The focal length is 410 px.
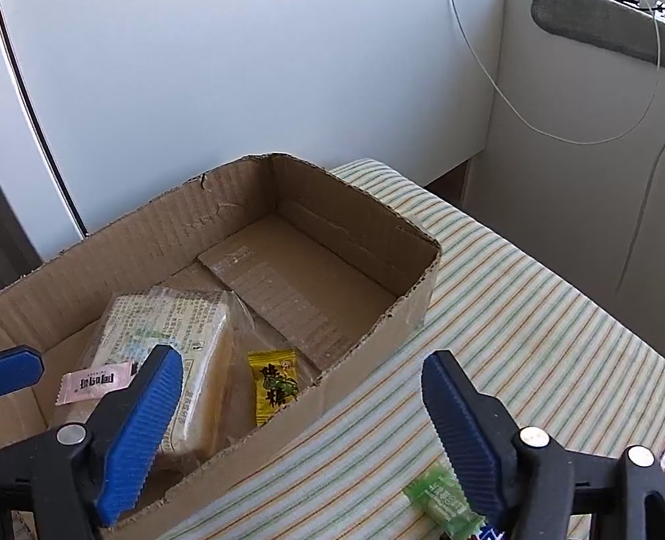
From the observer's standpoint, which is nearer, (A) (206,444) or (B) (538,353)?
(A) (206,444)

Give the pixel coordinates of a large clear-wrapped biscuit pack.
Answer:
[170, 327]

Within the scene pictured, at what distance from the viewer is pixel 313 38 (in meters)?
0.32

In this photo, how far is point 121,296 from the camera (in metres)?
0.23

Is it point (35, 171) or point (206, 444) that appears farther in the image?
point (35, 171)

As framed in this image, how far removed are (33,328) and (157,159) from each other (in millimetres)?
158

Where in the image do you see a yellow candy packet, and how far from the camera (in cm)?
[273,382], 21.8 cm

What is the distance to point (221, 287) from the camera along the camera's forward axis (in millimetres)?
278

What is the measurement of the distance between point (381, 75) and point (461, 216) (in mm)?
186

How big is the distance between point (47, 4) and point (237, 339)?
0.811 feet

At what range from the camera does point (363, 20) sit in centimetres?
33.9

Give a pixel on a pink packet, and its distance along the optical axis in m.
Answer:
(96, 380), 0.172 m

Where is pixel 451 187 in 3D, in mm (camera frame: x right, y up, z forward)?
(229, 154, 740)

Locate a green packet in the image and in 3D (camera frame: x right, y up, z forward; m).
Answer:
(440, 498), at (0.056, -0.115, 0.177)

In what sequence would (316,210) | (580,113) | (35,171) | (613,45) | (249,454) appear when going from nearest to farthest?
(249,454) < (35,171) < (316,210) < (613,45) < (580,113)

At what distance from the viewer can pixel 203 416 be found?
17.4 cm

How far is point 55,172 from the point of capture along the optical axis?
22.8 cm

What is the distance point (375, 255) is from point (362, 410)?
0.10 meters

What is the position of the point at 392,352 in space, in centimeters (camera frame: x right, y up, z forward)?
(3.7, -5.0, 24.1)

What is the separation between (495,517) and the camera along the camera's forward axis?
64 millimetres

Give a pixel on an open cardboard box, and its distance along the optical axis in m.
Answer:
(365, 357), 0.196 m

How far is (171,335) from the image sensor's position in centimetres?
20.2
